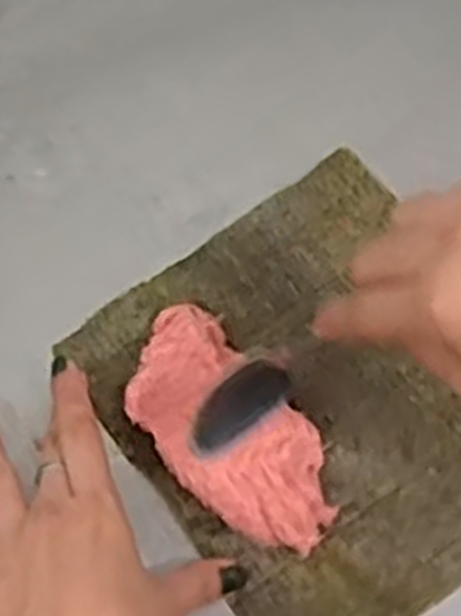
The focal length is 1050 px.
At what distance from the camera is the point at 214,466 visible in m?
0.47

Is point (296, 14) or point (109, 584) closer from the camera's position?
point (109, 584)

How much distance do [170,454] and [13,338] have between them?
97 millimetres

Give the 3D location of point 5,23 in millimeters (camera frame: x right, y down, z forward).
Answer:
(-123, -155, 567)

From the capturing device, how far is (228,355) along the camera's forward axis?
49.0 cm

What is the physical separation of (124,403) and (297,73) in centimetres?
20.9

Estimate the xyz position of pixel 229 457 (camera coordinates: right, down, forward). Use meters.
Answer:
(-0.001, 0.066, 0.465)

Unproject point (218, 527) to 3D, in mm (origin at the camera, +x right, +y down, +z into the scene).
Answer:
(-5, 98, 469)

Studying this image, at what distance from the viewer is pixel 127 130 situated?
0.54 metres

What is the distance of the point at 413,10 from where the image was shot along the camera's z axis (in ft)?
1.98

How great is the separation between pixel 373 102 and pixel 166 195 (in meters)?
0.12

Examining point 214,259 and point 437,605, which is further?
point 214,259

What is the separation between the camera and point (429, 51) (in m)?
0.59

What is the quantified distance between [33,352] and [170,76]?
0.551 feet

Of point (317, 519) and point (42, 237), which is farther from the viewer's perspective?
point (42, 237)

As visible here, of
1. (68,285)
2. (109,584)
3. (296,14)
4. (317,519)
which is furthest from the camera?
(296,14)

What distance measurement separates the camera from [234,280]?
52.0 cm

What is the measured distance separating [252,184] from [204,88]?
61 mm

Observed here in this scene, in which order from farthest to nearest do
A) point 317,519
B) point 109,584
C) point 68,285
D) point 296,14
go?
point 296,14, point 68,285, point 317,519, point 109,584

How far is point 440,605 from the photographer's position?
46.9cm

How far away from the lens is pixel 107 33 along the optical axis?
56.4 centimetres

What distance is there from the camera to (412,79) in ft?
1.90

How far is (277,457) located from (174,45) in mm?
238
